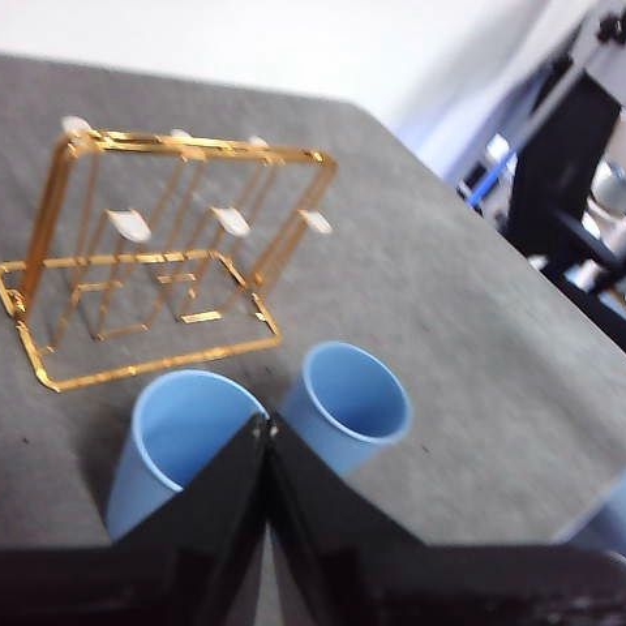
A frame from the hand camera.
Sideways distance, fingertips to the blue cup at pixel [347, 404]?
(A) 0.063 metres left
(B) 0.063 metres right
B
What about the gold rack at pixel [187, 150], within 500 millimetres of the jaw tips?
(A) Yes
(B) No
A
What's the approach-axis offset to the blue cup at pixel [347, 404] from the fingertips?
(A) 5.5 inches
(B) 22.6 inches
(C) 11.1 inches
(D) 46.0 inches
C
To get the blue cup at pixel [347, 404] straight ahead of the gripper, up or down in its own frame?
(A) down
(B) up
A
